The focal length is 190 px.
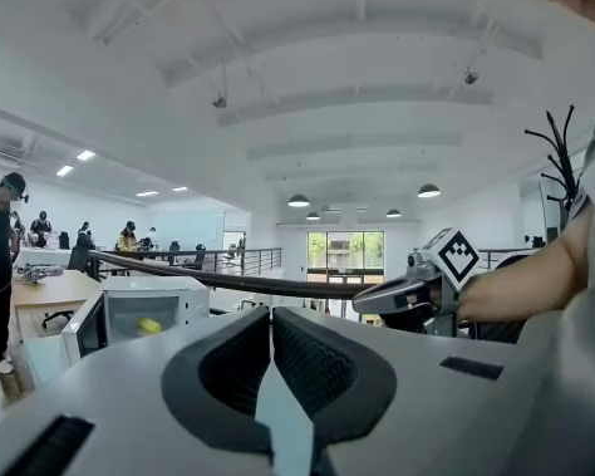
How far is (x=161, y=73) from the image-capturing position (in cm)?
164.9

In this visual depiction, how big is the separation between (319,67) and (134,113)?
2582 millimetres

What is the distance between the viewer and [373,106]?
285.5 cm

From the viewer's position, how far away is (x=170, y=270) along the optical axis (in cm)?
105.3

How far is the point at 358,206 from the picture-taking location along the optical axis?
6.246 meters

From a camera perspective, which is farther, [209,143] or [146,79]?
[209,143]

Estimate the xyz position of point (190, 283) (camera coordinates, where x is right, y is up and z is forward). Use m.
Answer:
(-0.475, -0.215, 0.766)

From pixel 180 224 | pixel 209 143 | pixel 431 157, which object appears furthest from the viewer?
pixel 180 224

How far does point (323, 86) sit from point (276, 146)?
1.946 meters

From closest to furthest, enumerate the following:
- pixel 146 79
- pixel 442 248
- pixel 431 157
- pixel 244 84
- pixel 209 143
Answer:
pixel 442 248 → pixel 146 79 → pixel 244 84 → pixel 209 143 → pixel 431 157

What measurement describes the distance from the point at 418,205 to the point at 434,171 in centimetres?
165.9

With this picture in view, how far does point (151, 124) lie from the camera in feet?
5.911

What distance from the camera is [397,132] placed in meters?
3.582

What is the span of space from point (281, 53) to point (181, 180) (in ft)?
8.024

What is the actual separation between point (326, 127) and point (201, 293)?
12.781 ft

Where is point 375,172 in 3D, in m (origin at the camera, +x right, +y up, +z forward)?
(2.173, 1.726, 4.896)

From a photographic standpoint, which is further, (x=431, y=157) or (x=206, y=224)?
(x=206, y=224)

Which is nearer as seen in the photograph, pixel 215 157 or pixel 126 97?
pixel 126 97

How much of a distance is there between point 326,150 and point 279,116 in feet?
4.537

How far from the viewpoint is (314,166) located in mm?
4838

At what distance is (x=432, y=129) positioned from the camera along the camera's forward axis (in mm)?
3364

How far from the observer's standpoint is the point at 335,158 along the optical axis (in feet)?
14.852

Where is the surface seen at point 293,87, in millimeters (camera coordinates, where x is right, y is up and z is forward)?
(3, 2364, 2468)
